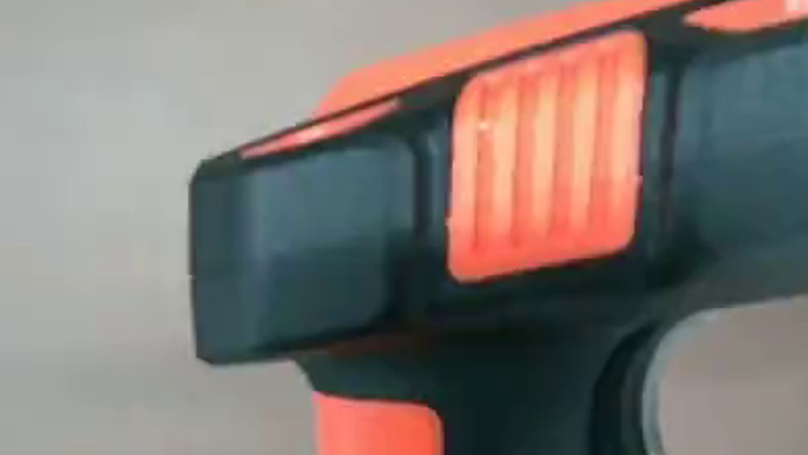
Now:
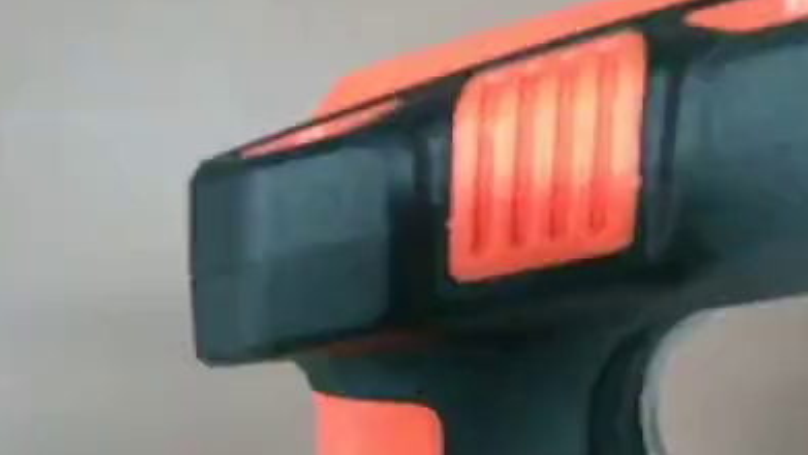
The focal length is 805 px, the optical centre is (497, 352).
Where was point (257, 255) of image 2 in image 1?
moved
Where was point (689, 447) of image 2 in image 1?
hidden
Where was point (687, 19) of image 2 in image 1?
on the gripper
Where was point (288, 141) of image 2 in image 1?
on the gripper
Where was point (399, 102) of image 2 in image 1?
on the gripper
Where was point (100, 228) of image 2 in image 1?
out of view
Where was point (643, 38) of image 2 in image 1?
on the gripper
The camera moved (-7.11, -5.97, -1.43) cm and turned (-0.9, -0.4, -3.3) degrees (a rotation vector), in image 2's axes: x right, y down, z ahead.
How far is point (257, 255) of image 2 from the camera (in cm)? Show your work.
In image 1: it moved, so can't triangulate
Depth ≈ 9.9 cm
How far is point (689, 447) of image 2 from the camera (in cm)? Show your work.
In image 1: hidden, so can't triangulate
Depth ≈ 40.5 cm
